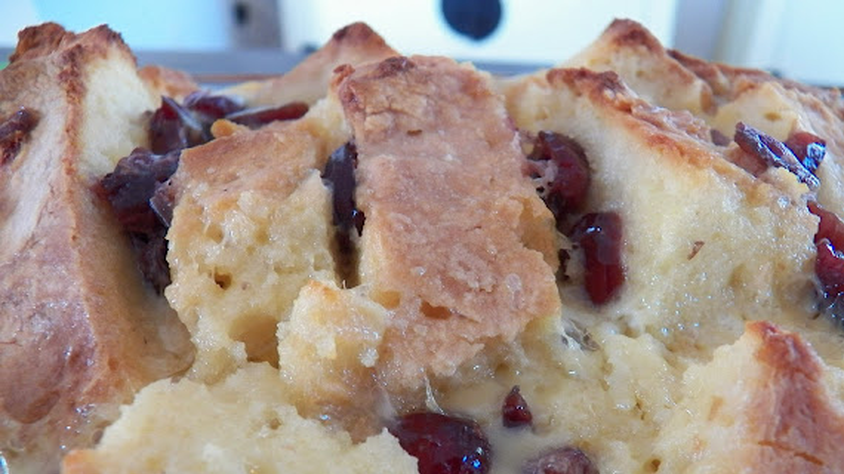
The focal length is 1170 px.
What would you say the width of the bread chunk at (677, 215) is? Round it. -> 3 centimetres
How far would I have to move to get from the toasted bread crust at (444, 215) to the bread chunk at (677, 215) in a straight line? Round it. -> 3 centimetres
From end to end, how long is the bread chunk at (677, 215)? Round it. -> 4 centimetres
